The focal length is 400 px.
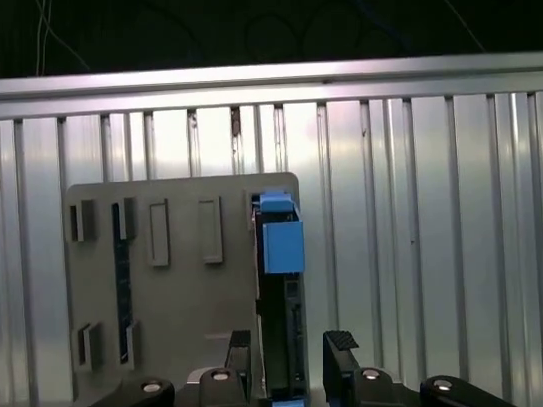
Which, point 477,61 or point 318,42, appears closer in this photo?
point 477,61

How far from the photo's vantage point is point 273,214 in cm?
20.7

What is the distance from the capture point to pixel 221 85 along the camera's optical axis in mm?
366

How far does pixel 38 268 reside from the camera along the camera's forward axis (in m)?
0.359

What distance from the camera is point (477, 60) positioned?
36.7 centimetres

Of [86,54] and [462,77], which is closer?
[462,77]

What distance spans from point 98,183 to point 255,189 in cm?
14.1

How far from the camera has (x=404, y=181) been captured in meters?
0.370

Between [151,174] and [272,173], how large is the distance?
0.111 meters

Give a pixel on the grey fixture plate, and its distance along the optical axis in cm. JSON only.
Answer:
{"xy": [157, 300], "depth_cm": 35.4}

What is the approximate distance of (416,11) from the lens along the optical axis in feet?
3.889

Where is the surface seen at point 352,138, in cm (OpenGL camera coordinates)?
(7.5, 6.0, -36.7)

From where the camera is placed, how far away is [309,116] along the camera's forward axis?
14.39 inches

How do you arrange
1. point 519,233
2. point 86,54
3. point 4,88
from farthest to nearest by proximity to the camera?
point 86,54 > point 519,233 > point 4,88

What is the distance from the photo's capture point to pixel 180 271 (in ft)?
1.158

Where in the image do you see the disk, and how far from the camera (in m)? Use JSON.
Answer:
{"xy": [281, 280], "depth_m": 0.210}

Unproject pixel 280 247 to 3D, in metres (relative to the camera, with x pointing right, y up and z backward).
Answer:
(0.005, -0.023, -0.205)

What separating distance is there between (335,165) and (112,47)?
105.5 centimetres

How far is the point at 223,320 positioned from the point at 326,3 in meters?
1.098
